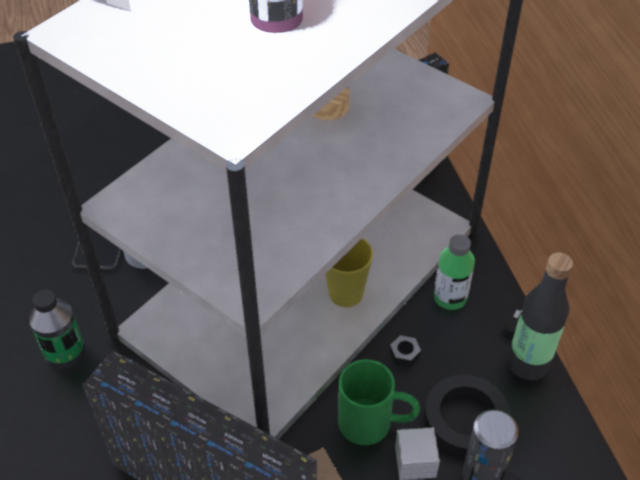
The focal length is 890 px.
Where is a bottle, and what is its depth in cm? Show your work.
Location: (56, 330)
Edges: (35, 336), (75, 320)
Apparent size = √((75 − 35)² + (336 − 320)²) = 43 px
Real size ≈ 5.7 cm
Depth = focal length × real size / apparent size = 890 × 5.7 / 43 = 118.0 cm
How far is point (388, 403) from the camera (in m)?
1.156
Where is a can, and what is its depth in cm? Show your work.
Location: (490, 446)
Edges: (470, 442), (511, 452)
Apparent size = √((511 − 470)² + (452 − 442)²) = 42 px
Real size ≈ 5.0 cm
Depth = focal length × real size / apparent size = 890 × 5.0 / 42 = 106.0 cm
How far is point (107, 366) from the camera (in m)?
1.057
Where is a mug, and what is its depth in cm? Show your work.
Location: (369, 390)
Edges: (341, 374), (388, 427)
Apparent size = √((388 − 341)² + (427 − 374)²) = 71 px
Real size ≈ 9.8 cm
Depth = focal length × real size / apparent size = 890 × 9.8 / 71 = 122.8 cm
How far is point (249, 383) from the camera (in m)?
1.258
